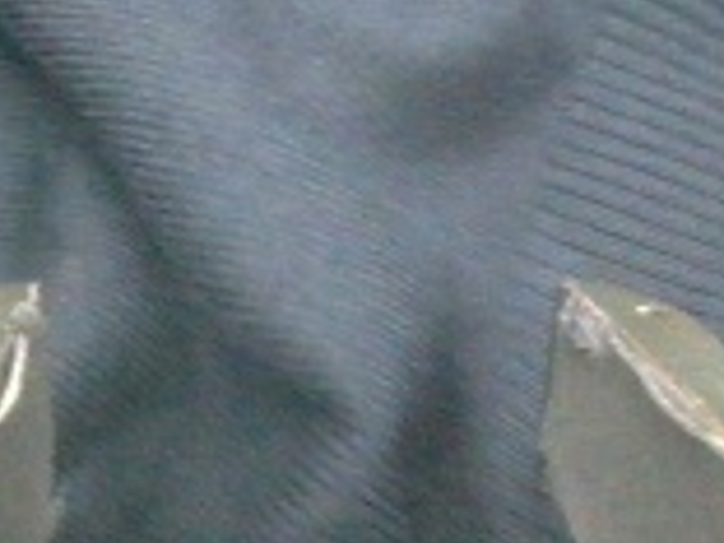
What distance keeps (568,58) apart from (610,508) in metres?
0.096

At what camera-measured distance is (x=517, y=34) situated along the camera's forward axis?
0.556ft

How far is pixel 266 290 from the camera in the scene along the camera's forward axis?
144mm

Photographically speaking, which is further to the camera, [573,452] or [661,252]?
[661,252]

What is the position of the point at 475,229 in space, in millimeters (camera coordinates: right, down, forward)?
(16, -6, 153)

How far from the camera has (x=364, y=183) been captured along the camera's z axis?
15.6cm

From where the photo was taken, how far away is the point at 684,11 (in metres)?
0.175

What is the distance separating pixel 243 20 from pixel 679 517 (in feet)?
0.350

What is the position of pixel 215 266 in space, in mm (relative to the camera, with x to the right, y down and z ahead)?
(-21, -1, 144)

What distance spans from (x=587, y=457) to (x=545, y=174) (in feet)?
0.238

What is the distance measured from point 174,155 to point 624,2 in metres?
0.080

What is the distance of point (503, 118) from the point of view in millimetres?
166

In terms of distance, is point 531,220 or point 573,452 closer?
point 573,452

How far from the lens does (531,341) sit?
0.464ft

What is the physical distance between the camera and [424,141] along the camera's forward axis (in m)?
0.160

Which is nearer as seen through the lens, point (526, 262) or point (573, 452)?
point (573, 452)

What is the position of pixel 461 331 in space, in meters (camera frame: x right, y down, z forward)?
(0.013, 0.008, 0.143)

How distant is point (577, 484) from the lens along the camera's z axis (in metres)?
0.101

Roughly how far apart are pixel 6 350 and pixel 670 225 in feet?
0.344

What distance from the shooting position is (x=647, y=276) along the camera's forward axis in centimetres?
15.4

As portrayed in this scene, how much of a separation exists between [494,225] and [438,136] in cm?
1.7
